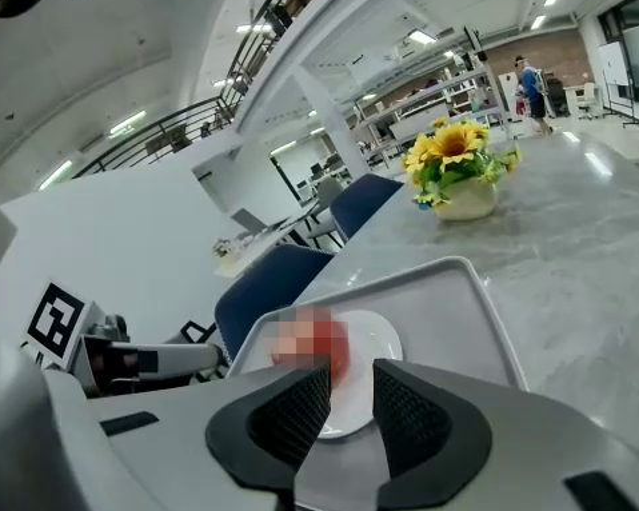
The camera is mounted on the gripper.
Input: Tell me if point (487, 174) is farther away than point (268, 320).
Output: no
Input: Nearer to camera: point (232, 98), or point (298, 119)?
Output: point (232, 98)
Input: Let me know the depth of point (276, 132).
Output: 16.1 feet
